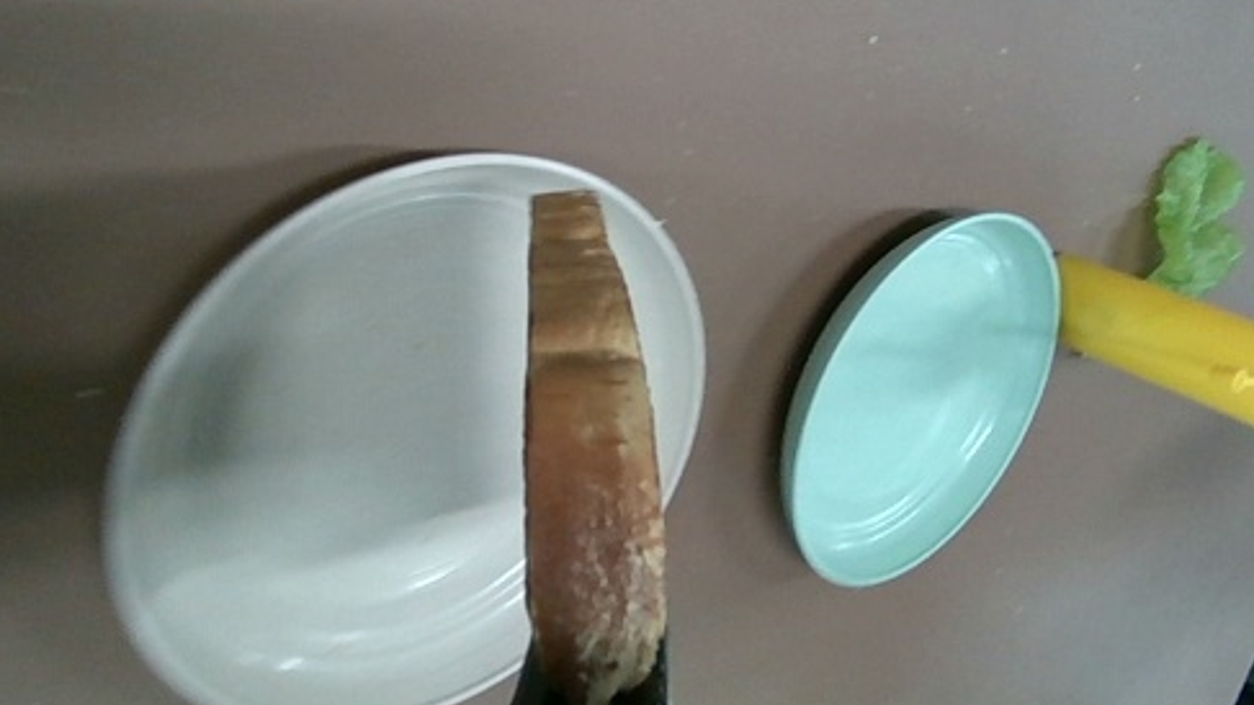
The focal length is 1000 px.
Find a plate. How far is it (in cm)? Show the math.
Pixel: (318, 510)
Edges: (174, 685), (619, 188)
Span in the image = √((619 - 174)² + (685 - 188)²) = 667 px
True span ≈ 20.0 cm
Depth = focal length × true span / span in the image = 1000 × 20.0 / 667 = 30.0 cm
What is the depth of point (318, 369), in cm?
29.7
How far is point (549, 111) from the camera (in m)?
0.328
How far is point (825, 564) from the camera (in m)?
0.493
